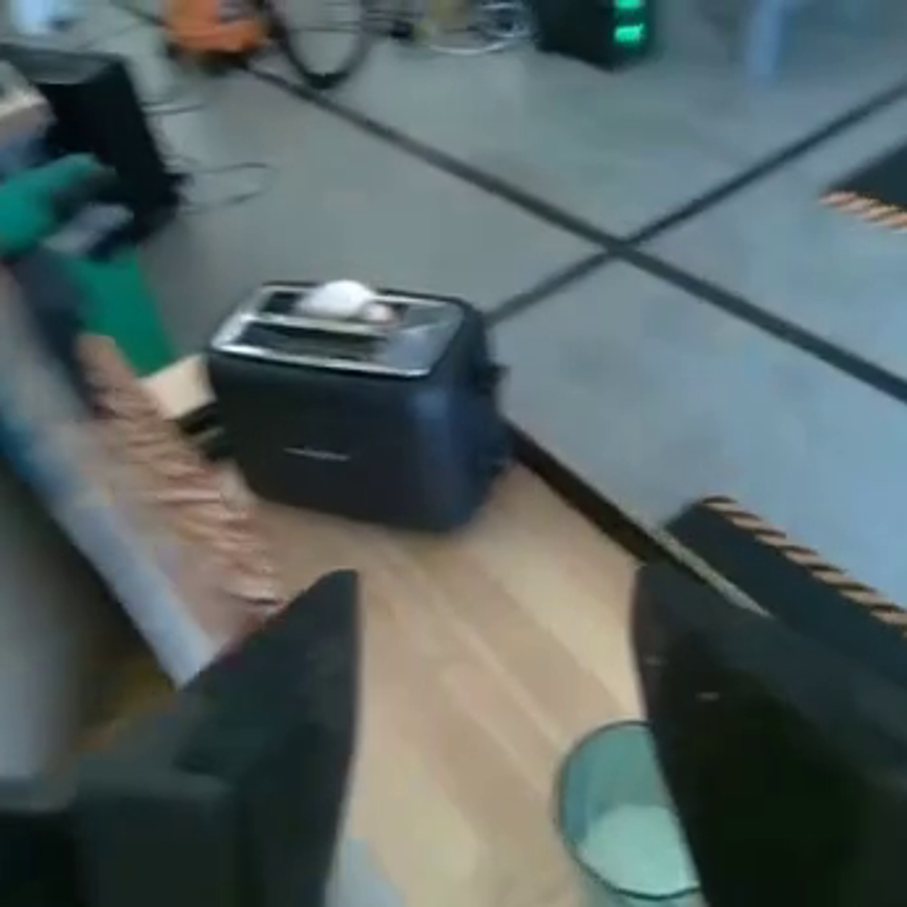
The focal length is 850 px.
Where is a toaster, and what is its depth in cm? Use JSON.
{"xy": [355, 397], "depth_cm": 66.3}
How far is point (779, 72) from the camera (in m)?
3.249
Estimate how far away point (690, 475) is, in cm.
187.3
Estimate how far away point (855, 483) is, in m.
1.787
